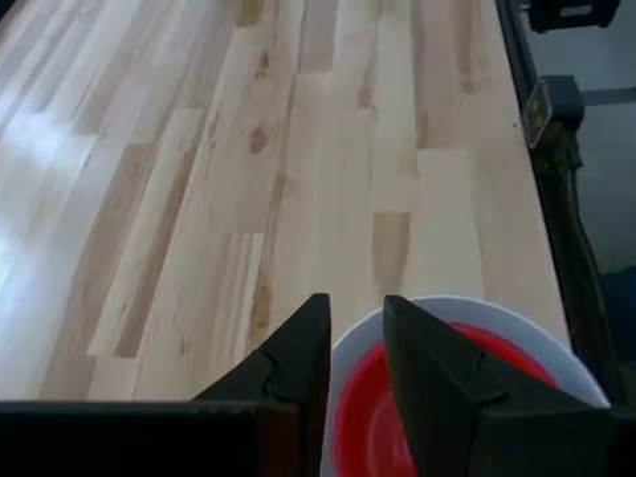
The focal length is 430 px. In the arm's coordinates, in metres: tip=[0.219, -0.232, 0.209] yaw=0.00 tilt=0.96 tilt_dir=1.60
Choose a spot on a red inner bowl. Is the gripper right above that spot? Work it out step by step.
Red inner bowl: pixel (371, 452)
Where the gripper would land: (348, 435)
Gap right in the picture ≈ 0.012 m
Gap up in the picture ≈ -0.009 m
Picture right, in the arm's axes = (cos(yaw), sin(yaw)) = (cos(0.00), sin(0.00)) = (1.000, 0.000)
Picture up, in the arm's axes = (-sin(yaw), cos(yaw)) = (0.000, 1.000)
Move = gap right × picture right + gap up × picture up = 0.012 × (1.000, 0.000) + (-0.009) × (0.000, 1.000) = (0.012, -0.009) m
Target = tip + move = (0.219, -0.232) + (0.012, -0.009) = (0.231, -0.241) m
Distance to move = √(0.012² + (-0.009)²) = 0.015 m
Lined up (within 0.02 m)? 0.015 < 0.02, so yes
